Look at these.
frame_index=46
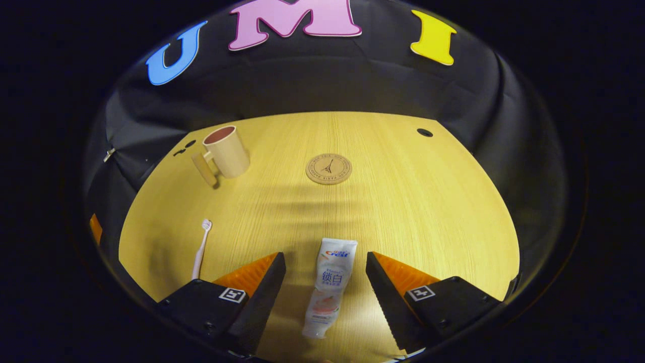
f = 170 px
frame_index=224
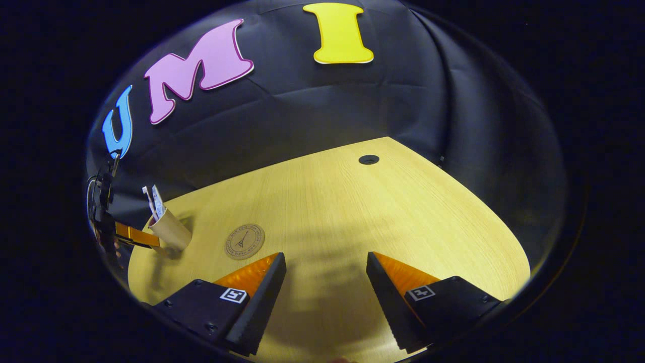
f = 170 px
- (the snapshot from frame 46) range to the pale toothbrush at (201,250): 0.190 meters.
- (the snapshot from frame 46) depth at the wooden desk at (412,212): 0.239 meters.
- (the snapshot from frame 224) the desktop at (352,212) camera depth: 0.269 meters.
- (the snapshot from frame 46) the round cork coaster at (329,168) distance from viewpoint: 0.327 meters.
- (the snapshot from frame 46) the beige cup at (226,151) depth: 0.266 meters.
